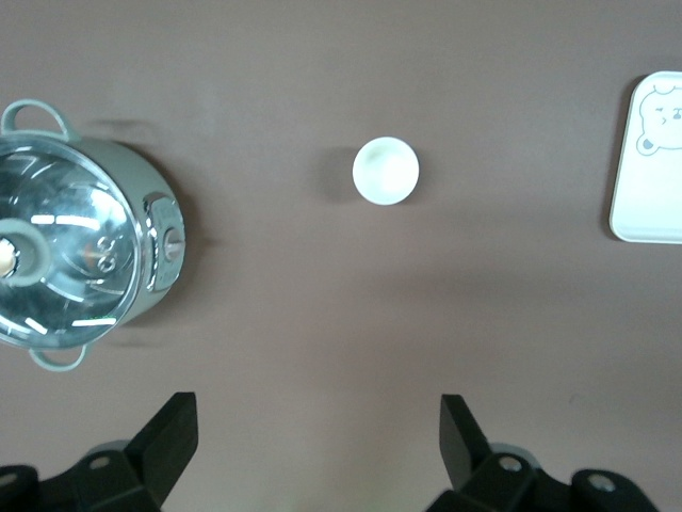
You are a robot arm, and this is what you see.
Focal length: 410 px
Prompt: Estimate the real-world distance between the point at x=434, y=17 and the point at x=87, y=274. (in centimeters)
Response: Approximately 53.5 centimeters.

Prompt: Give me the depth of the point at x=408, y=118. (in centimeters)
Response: 55.1 centimeters or so.

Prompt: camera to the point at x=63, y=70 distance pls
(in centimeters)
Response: 53.9 centimeters, roughly.

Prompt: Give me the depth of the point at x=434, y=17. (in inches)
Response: 20.6 inches.

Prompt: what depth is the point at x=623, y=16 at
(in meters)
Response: It's 0.523 meters away.

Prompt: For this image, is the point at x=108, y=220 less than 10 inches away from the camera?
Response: nope

